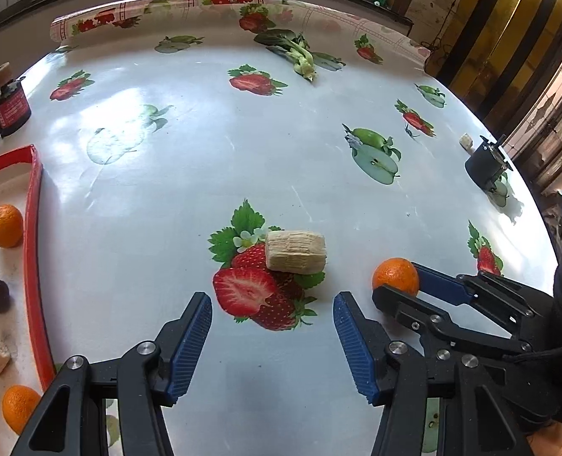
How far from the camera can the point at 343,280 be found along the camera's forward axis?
0.593ft

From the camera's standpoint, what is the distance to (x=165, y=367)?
0.07 metres

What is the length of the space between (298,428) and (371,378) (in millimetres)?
93

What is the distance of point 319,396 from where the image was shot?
0.14m

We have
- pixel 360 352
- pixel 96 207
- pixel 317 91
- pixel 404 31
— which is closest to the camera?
pixel 360 352

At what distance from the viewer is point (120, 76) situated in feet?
0.84

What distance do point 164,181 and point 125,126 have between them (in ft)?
0.30

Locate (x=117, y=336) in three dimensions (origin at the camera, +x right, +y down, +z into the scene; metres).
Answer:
(-0.098, 0.065, 0.124)

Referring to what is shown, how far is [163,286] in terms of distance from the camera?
0.486ft

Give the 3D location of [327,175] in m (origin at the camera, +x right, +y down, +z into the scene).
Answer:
(0.043, -0.048, 0.232)

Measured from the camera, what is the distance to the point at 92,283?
13.5 cm

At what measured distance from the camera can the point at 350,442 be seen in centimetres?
12.0

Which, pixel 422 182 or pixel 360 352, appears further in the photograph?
pixel 422 182

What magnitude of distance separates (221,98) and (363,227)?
0.20 meters

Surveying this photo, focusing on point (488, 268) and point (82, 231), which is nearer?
point (82, 231)

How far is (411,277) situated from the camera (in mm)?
160

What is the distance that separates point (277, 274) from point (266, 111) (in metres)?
0.18

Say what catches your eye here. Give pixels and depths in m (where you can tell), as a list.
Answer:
- table (242, 143): 0.228 m
- green vegetable (299, 53): 0.342 m
- red-rimmed tray (34, 248)
